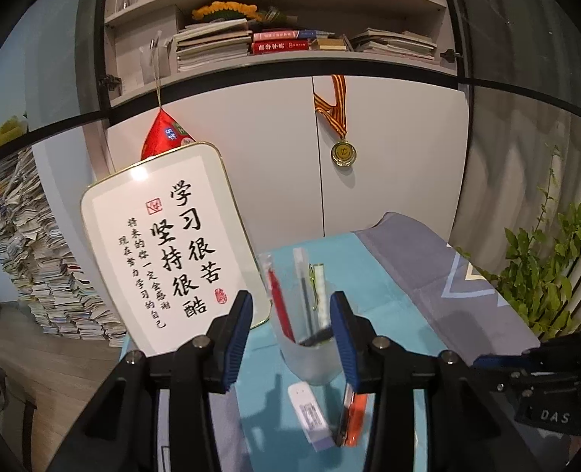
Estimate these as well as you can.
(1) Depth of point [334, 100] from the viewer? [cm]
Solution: Looks like 48.1 centimetres.
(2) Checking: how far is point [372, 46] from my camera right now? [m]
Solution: Its depth is about 0.509 metres.
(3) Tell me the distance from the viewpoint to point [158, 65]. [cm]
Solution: 38.5 centimetres from the camera.
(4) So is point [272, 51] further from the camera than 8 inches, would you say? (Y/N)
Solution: Y
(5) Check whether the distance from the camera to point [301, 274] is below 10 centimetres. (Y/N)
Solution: N
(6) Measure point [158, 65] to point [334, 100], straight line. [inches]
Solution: It's about 17.3 inches.
